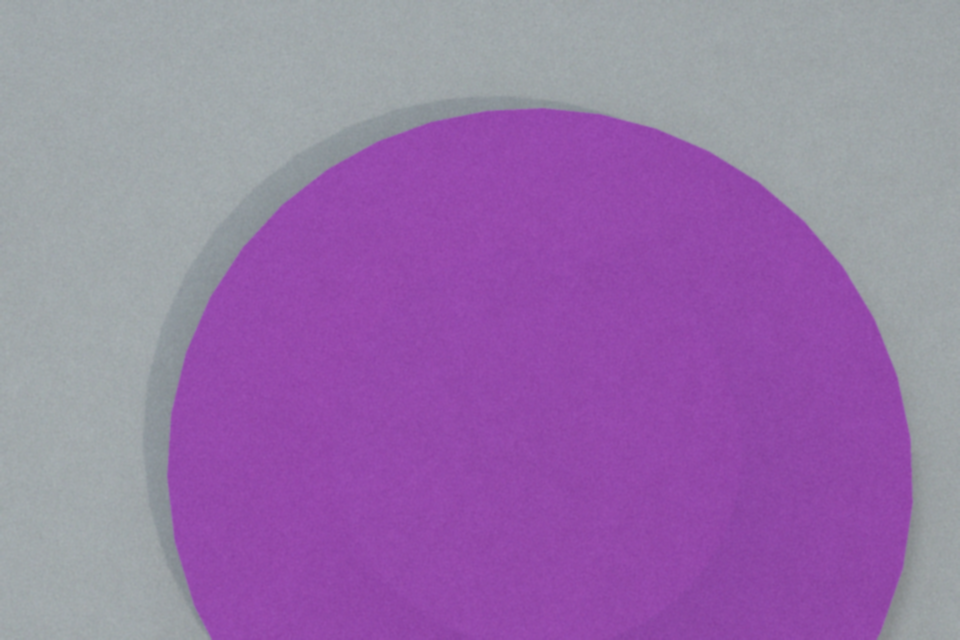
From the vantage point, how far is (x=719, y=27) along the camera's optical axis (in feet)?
1.102

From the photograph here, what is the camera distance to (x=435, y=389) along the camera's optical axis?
28.6 cm

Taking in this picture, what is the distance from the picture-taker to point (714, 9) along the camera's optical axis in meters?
0.339

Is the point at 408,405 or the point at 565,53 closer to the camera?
the point at 408,405

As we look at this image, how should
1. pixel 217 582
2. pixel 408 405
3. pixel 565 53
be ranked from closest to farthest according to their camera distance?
pixel 217 582
pixel 408 405
pixel 565 53

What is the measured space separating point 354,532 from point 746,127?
184 mm

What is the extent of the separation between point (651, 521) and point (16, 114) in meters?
0.247

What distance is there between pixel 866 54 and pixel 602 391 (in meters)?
0.156

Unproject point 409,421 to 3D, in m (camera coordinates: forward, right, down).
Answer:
(0.283, -0.021, 0.030)

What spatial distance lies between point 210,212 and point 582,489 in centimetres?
14.8

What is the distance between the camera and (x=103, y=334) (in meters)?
0.297

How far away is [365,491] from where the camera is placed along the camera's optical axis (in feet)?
0.905

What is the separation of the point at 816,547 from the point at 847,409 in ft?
0.134

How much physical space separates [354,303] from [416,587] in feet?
0.282

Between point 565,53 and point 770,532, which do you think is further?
point 565,53

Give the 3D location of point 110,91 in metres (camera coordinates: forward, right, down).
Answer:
(0.328, -0.126, -0.078)

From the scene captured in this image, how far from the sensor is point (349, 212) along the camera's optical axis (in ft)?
0.977

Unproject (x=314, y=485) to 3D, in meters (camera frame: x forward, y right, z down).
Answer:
(0.274, -0.047, 0.047)

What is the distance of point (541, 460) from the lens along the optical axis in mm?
279

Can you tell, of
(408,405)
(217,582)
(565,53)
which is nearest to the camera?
(217,582)

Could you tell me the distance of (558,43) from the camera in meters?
0.334

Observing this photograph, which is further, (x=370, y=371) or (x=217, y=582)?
(x=370, y=371)

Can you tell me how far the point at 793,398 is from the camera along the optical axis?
10.98 inches
